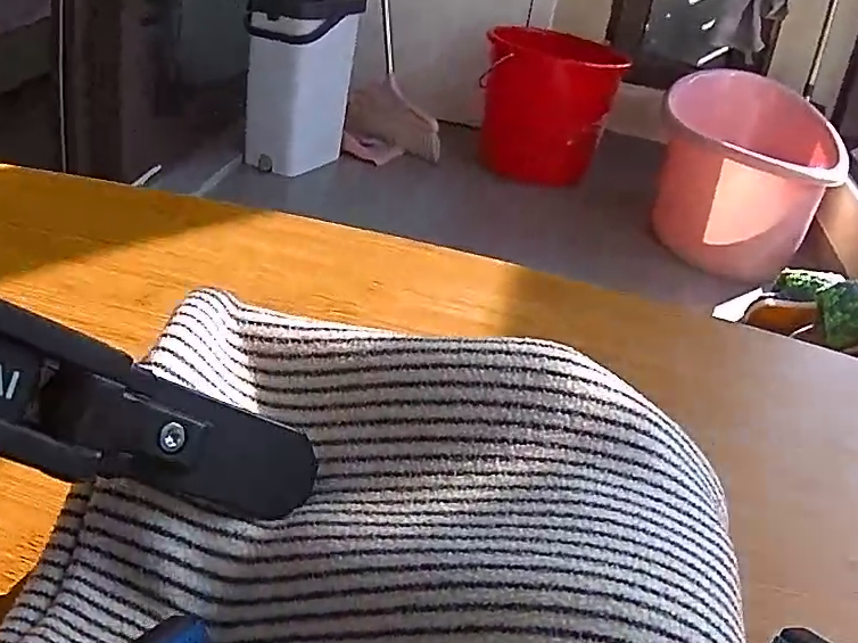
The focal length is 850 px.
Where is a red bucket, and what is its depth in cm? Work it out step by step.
Position in the image: (547, 85)
Opposite edges: (486, 96), (604, 119)
Span in pixels = sqrt((604 - 486)^2 + (119 - 96)^2) = 120 px
Real span ≈ 27.4 cm
Depth = focal length * real span / span in pixels = 850 * 27.4 / 120 = 194.1 cm
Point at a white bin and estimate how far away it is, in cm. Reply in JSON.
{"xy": [302, 29], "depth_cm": 153.5}
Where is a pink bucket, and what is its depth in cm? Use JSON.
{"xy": [750, 157], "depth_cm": 152.9}
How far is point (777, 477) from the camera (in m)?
0.31
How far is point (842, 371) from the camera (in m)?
0.38
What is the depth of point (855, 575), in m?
0.27
